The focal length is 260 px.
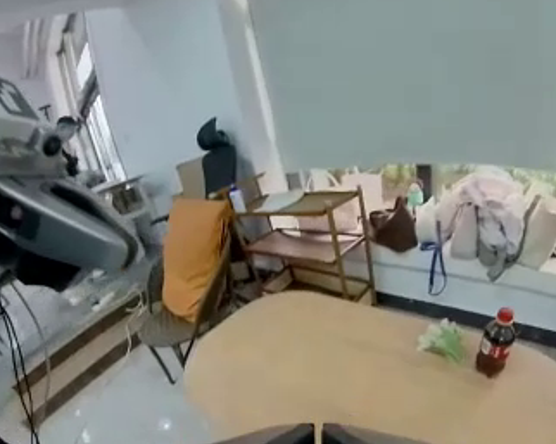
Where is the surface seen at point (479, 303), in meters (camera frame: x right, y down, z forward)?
(0.916, 0.324, 0.932)

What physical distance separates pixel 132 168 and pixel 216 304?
2.781 metres

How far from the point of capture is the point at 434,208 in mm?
1108

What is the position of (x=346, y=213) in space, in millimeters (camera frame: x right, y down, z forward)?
(400, -60, 1535)

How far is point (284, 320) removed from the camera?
742 mm

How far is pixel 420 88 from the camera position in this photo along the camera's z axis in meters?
1.062

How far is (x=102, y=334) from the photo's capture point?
1642 mm

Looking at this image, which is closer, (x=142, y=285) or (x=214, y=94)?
(x=214, y=94)

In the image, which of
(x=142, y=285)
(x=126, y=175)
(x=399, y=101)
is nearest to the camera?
(x=399, y=101)

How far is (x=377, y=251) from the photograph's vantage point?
1.253 m

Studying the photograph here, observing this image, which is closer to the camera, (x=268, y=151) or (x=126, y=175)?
(x=268, y=151)

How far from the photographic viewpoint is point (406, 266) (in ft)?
3.801

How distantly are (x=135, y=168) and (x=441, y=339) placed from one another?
3346 mm

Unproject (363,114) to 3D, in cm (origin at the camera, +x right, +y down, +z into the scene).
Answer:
(41.3, -55.9, 129.8)

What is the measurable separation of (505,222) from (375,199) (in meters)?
1.002

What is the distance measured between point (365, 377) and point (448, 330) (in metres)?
0.219

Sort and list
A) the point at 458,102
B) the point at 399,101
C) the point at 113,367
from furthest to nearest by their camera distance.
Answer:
the point at 113,367, the point at 399,101, the point at 458,102

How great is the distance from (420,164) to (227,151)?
1045mm

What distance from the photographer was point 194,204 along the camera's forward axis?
1.126 m

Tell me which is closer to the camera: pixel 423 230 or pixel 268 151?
pixel 423 230

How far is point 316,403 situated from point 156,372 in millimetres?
1239

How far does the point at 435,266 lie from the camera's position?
104.3 centimetres

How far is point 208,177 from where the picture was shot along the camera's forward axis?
71.01 inches
